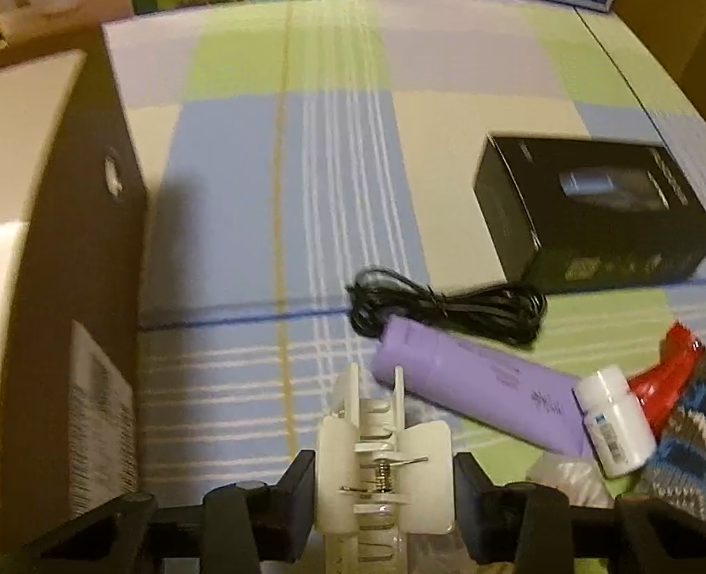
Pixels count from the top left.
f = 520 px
Camera-wise, the surface at (513,294) or the surface at (117,492), which is closer?

the surface at (117,492)

Camera-wise, the surface at (507,317) or the surface at (406,180), which is closer?

the surface at (507,317)

Camera-wise, the surface at (73,20) or the surface at (351,343), which is closer?

the surface at (351,343)

Camera distance of the surface at (435,107)?

34.6 centimetres

Distance, the surface at (117,492) to the surface at (435,107)?

30.3 centimetres

Distance of the surface at (73,20) relative to the surface at (406,180)?

35.4 centimetres

